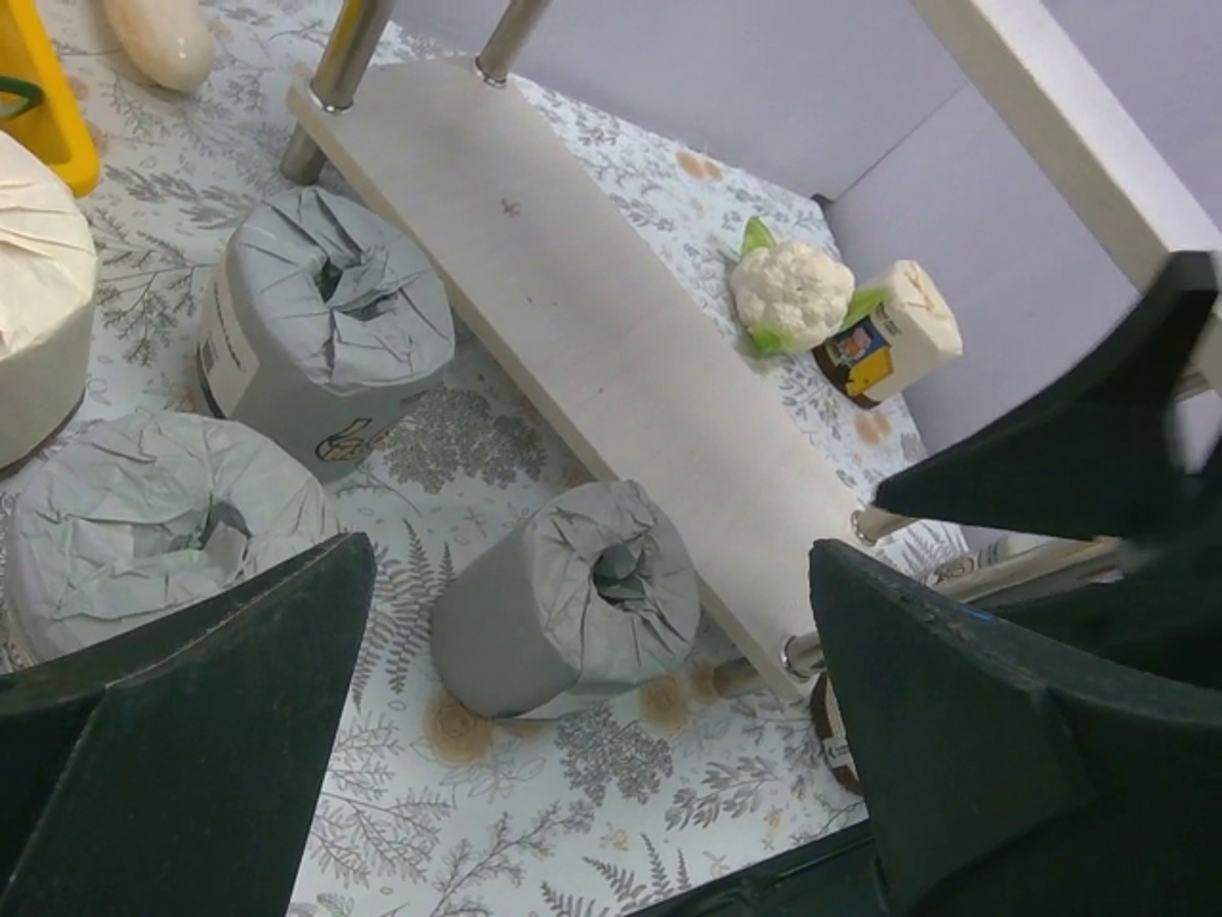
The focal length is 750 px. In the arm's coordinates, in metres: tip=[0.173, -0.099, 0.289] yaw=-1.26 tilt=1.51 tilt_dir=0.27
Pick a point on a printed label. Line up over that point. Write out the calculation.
Printed label: pixel (226, 354)
Spot straight below the gripper: (233, 791)
Offset right in the picture ≈ -0.069 m
Offset up in the picture ≈ 0.169 m
Picture right, in the arm's axes = (cos(yaw), sin(yaw)) = (cos(-1.26), sin(-1.26)) = (0.306, -0.952)
Picture up, in the arm's axes = (-sin(yaw), cos(yaw)) = (0.952, 0.306)
Move = offset right * picture right + offset up * picture up = -0.069 * (0.306, -0.952) + 0.169 * (0.952, 0.306) = (0.140, 0.117) m
New position = tip + move = (0.173, -0.099) + (0.140, 0.117) = (0.313, 0.018) m
Distance to move = sqrt(0.140^2 + 0.117^2) = 0.182 m
Already lined up (within 0.02 m)? 0.182 >= 0.02, so no
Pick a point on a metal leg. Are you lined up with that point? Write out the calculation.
Metal leg: pixel (354, 52)
Spot straight below the gripper: (233, 791)
Offset right in the picture ≈ -0.069 m (measured parallel to the ground, though from here the point appears right of the landing spot)
Offset up in the picture ≈ 0.372 m
Picture right, in the arm's axes = (cos(yaw), sin(yaw)) = (cos(-1.26), sin(-1.26)) = (0.306, -0.952)
Picture up, in the arm's axes = (-sin(yaw), cos(yaw)) = (0.952, 0.306)
Move = offset right * picture right + offset up * picture up = -0.069 * (0.306, -0.952) + 0.372 * (0.952, 0.306) = (0.333, 0.180) m
New position = tip + move = (0.173, -0.099) + (0.333, 0.180) = (0.506, 0.081) m
Distance to move = sqrt(0.333^2 + 0.180^2) = 0.379 m
Lined up (within 0.02 m)? 0.379 >= 0.02, so no
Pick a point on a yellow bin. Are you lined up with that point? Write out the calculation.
Yellow bin: pixel (52, 132)
Spot straight below the gripper: (233, 791)
Offset right in the picture ≈ -0.175 m
Offset up in the picture ≈ 0.263 m
Picture right, in the arm's axes = (cos(yaw), sin(yaw)) = (cos(-1.26), sin(-1.26)) = (0.306, -0.952)
Picture up, in the arm's axes = (-sin(yaw), cos(yaw)) = (0.952, 0.306)
Move = offset right * picture right + offset up * picture up = -0.175 * (0.306, -0.952) + 0.263 * (0.952, 0.306) = (0.197, 0.247) m
New position = tip + move = (0.173, -0.099) + (0.197, 0.247) = (0.370, 0.148) m
Distance to move = sqrt(0.197^2 + 0.247^2) = 0.316 m
Lined up (within 0.02 m)? 0.316 >= 0.02, so no
